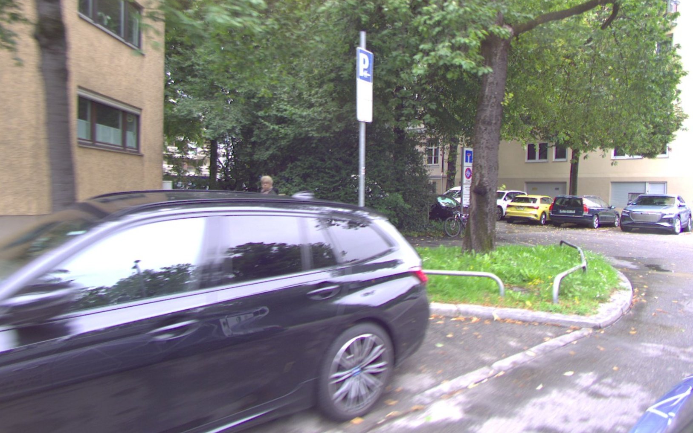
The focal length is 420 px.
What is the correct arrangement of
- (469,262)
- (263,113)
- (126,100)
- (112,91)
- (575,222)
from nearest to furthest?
(469,262) → (112,91) → (126,100) → (263,113) → (575,222)

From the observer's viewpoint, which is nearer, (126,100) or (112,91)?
(112,91)

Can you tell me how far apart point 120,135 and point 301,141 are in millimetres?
5148

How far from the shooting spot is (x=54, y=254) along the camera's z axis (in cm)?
299

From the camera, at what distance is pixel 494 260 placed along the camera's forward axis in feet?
24.5

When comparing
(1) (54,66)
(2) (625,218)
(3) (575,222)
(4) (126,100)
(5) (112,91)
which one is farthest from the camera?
(3) (575,222)

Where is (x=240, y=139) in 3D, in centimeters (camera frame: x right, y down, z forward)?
(-389, -271, 1517)

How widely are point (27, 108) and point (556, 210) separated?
2014 centimetres

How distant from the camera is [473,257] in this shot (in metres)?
7.50

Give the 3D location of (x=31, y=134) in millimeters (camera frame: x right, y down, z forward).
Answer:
(-6096, -1526, 7779)

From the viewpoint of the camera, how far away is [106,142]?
10142 mm

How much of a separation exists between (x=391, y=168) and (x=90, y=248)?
1109 centimetres

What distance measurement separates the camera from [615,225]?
68.5 feet

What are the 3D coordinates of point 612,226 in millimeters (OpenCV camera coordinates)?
(11889, 396, 19768)

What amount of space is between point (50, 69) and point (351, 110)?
8771 mm

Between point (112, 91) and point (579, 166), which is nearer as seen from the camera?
point (112, 91)

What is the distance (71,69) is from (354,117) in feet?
28.3

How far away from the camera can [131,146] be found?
36.9 ft

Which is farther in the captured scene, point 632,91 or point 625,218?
point 625,218

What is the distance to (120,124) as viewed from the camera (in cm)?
1082

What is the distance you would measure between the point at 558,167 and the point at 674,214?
45.4ft

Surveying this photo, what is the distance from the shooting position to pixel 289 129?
41.9ft

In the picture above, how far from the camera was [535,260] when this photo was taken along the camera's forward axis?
7.06 metres
